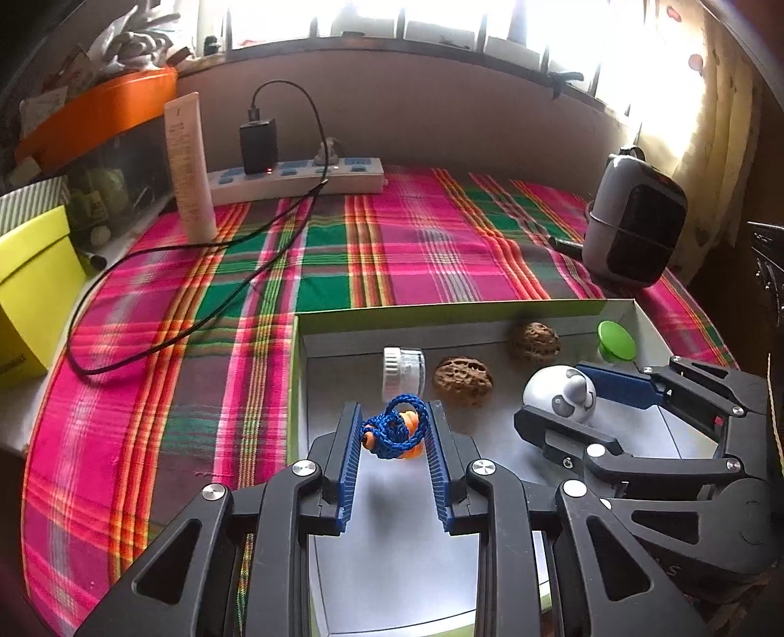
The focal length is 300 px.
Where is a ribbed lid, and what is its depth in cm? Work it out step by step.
Position in the image: (403, 373)
Opposite edges: (382, 375), (425, 376)
Apparent size = √((425 − 382)² + (376 − 375)²) = 43 px
Actual size ≈ 2.0 cm
Depth = focal length × actual size / apparent size = 300 × 2.0 / 43 = 14.0 cm
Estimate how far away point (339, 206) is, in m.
0.295
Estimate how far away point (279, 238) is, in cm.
25.0
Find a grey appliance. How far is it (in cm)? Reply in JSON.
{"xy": [637, 221], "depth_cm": 19.5}
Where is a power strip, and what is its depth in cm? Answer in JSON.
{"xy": [294, 179], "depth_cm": 29.8}
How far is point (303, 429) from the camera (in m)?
0.125
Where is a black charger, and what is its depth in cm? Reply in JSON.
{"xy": [258, 147], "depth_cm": 28.4}
